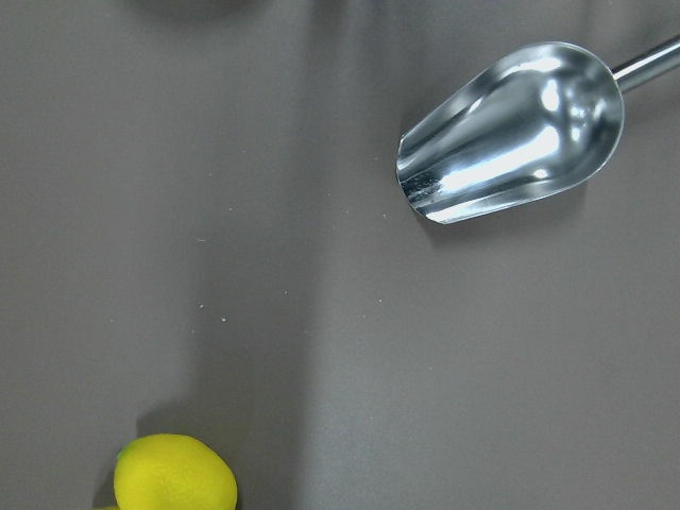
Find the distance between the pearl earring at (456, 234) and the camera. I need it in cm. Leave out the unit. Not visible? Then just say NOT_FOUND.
NOT_FOUND
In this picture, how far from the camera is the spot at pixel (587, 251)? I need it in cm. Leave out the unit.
35.3
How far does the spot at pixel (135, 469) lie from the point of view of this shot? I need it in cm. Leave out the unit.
32.0
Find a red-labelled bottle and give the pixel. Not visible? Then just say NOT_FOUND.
NOT_FOUND
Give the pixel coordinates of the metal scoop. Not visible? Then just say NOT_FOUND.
(511, 132)
